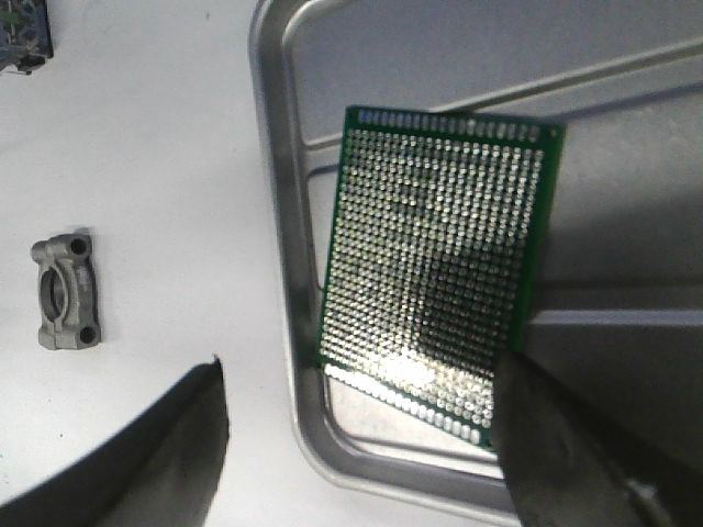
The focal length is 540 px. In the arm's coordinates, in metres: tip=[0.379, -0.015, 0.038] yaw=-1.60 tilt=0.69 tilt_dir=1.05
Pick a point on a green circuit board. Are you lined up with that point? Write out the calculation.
Green circuit board: pixel (443, 205)
Going straight down, the gripper lands at: (430, 366)
Offset right in the image ≈ 0.005 m
Offset up in the image ≈ 0.041 m
Image right, in the arm's axes = (cos(yaw), sin(yaw)) = (cos(-1.60), sin(-1.60)) = (-0.029, -1.000)
Image up, in the arm's axes = (-sin(yaw), cos(yaw)) = (1.000, -0.029)
Move = offset right × image right + offset up × image up = 0.005 × (-0.029, -1.000) + 0.041 × (1.000, -0.029) = (0.041, -0.006) m
New position = tip + move = (0.379, -0.015) + (0.041, -0.006) = (0.420, -0.021) m
Distance to move = √(0.041² + (-0.006)²) = 0.041 m
Lined up (within 0.02 m)? 0.041 ≥ 0.02, so no
